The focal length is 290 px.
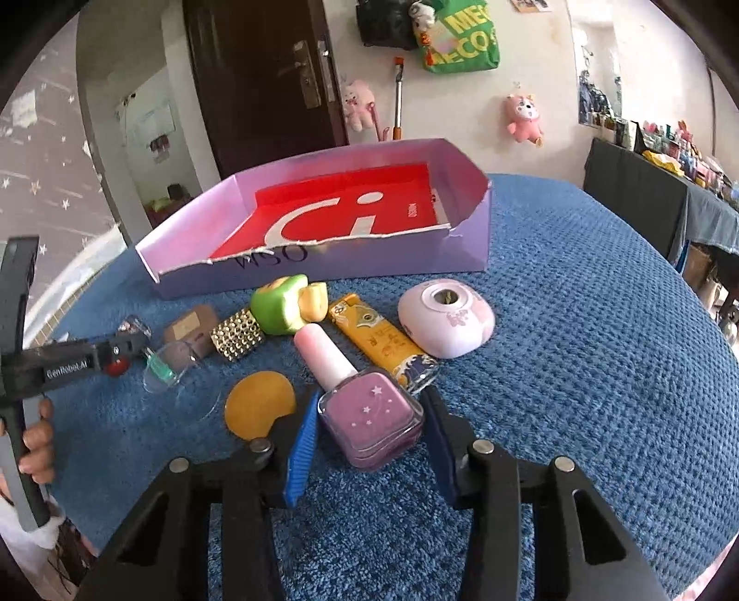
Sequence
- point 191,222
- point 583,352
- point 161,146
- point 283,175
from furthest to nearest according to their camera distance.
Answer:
point 161,146, point 283,175, point 191,222, point 583,352

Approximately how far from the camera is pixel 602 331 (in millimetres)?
136

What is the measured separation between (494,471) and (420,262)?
0.156 m

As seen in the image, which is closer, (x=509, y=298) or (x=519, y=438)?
(x=519, y=438)

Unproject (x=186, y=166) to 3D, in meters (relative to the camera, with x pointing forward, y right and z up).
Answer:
(2.962, -2.618, 2.203)

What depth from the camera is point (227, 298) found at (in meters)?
0.224

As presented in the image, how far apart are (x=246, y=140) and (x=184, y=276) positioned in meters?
1.115

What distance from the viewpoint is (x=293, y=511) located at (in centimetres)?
9.7

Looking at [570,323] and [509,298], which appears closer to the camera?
[570,323]

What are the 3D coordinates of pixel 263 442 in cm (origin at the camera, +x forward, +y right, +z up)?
(7.5, -3.2, -3.6)

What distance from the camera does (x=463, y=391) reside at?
0.130 metres

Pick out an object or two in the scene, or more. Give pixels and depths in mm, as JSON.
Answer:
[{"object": "yellow lighter", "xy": [383, 342], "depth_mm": 150}, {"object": "pink-and-white oval case", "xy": [445, 318], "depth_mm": 136}, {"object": "lilac nail polish bottle", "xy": [364, 411], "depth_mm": 103}]

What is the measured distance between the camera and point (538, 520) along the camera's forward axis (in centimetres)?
5.4

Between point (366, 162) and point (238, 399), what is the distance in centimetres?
33.4

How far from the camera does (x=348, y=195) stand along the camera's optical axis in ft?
1.158

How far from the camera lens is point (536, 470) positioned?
0.065 m

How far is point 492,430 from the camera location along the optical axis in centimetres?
11.2

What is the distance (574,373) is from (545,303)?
0.059 meters
